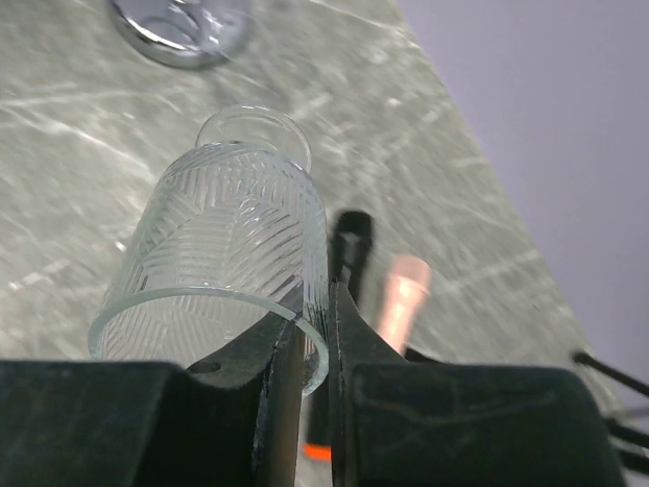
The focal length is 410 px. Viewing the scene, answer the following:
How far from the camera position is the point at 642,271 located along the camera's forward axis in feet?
1.54

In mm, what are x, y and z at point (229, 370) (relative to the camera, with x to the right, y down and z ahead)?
(-17, 22, 72)

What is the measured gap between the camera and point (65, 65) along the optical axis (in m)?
0.38

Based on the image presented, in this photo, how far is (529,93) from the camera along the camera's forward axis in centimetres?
47.6

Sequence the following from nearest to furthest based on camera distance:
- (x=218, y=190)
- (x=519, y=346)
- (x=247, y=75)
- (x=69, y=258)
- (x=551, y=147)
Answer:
(x=218, y=190)
(x=69, y=258)
(x=247, y=75)
(x=551, y=147)
(x=519, y=346)

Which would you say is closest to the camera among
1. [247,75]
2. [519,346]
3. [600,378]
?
[247,75]

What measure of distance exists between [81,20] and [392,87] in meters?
0.34

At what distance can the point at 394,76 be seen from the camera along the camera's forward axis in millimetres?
524

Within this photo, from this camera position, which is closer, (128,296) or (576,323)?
(128,296)

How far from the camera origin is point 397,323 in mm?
422

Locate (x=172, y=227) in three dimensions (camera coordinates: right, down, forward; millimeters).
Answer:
(-44, -4, 119)

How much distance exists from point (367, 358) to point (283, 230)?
0.186ft

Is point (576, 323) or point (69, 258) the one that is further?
point (576, 323)

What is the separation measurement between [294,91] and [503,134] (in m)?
0.27

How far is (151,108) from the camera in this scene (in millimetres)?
405

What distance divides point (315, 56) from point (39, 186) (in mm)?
320

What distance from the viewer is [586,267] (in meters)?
0.52

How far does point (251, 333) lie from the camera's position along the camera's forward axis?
96 mm

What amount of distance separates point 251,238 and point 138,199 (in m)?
0.31

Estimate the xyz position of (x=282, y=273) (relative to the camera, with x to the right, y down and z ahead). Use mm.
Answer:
(-12, 8, 116)

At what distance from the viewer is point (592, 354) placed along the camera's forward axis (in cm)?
56.7

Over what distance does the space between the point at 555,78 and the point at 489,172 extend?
142 millimetres

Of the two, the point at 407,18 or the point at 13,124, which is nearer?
the point at 13,124
